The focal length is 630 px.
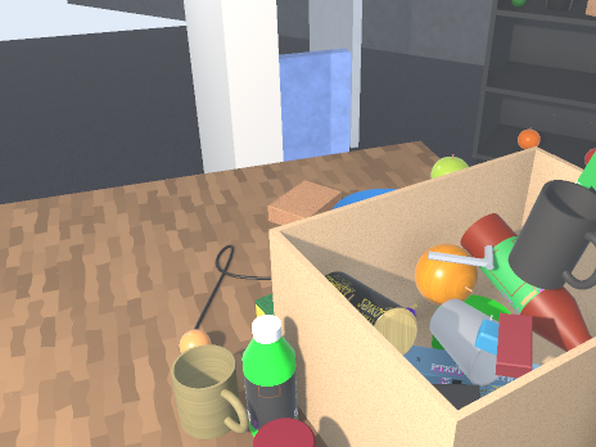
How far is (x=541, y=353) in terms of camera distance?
80.0 centimetres

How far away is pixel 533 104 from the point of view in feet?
6.618

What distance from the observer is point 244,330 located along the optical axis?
2.834ft

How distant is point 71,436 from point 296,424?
286 mm

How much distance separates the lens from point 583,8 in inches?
66.29

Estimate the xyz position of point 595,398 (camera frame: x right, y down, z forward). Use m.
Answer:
(0.270, 0.159, 0.555)

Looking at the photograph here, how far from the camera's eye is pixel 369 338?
53.2 centimetres

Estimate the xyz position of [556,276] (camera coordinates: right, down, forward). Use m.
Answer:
(0.278, 0.057, 0.660)

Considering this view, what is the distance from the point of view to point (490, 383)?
27.52 inches

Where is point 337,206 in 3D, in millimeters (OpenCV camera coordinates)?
(70, -30, 1106)

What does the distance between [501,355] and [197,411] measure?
32.8cm

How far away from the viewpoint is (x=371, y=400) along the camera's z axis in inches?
22.10

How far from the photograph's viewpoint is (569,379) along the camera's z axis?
1.669 feet

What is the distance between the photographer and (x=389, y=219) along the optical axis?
0.743 m
